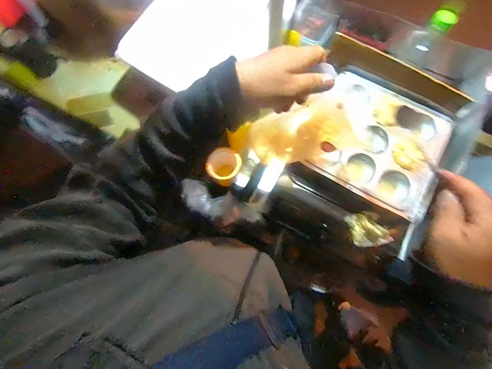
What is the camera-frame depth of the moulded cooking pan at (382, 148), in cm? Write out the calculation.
Edges: (310, 98), (440, 158)
Real size across the line of sight ≈ 29.0 cm
Size in the image = √((440 − 310)² + (158 − 98)²) = 143 px
Focal length ≈ 240 px
Distance = focal length × real size ÷ size in the image = 240 × 29.0 ÷ 143 = 48.7 cm
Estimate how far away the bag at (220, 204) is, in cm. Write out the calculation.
Edges: (182, 188), (262, 218)
Real size across the line of sight ≈ 18.8 cm
Size in the image = √((262 − 182)² + (218 − 188)²) = 85 px
Distance = focal length × real size ÷ size in the image = 240 × 18.8 ÷ 85 = 53.1 cm
